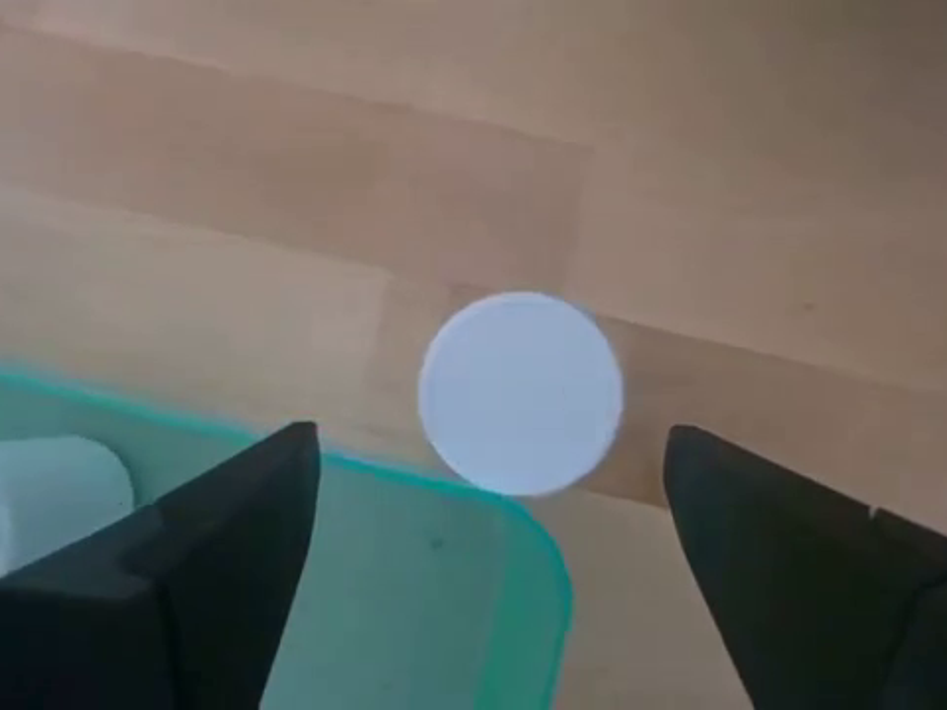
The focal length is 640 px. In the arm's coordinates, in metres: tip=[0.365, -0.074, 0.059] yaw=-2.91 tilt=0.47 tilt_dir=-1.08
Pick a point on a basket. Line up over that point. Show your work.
Basket: pixel (537, 572)
Spot straight below the gripper: (497, 460)
Gap right in the image ~ 0.008 m
Gap up in the image ~ -0.035 m
Image right, in the arm's axes = (cos(yaw), sin(yaw)) = (cos(-2.91), sin(-2.91)) = (-0.973, -0.230)
Image up, in the arm's axes = (-sin(yaw), cos(yaw)) = (0.230, -0.973)
Move = gap right * image right + gap up * image up = 0.008 * (-0.973, -0.230) + (-0.035) * (0.230, -0.973) = (-0.016, 0.032) m
Goal = tip + move = (0.365, -0.074) + (-0.016, 0.032) = (0.349, -0.042) m
Distance to move = sqrt((-0.016)**2 + 0.032**2) = 0.036 m
Already lined up (within 0.02 m)? 0.036 >= 0.02, so no
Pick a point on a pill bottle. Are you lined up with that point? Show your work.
Pill bottle: pixel (521, 395)
Spot straight below the gripper: (497, 460)
Gap right in the image ~ 0.005 m
Gap up in the image ~ 0.011 m
Image right, in the arm's axes = (cos(yaw), sin(yaw)) = (cos(-2.91), sin(-2.91)) = (-0.973, -0.230)
Image up, in the arm's axes = (-sin(yaw), cos(yaw)) = (0.230, -0.973)
Move = gap right * image right + gap up * image up = 0.005 * (-0.973, -0.230) + 0.011 * (0.230, -0.973) = (-0.002, -0.012) m
Goal = tip + move = (0.365, -0.074) + (-0.002, -0.012) = (0.363, -0.086) m
Distance to move = sqrt((-0.002)**2 + (-0.012)**2) = 0.012 m
Lined up (within 0.02 m)? 0.012 < 0.02, so yes
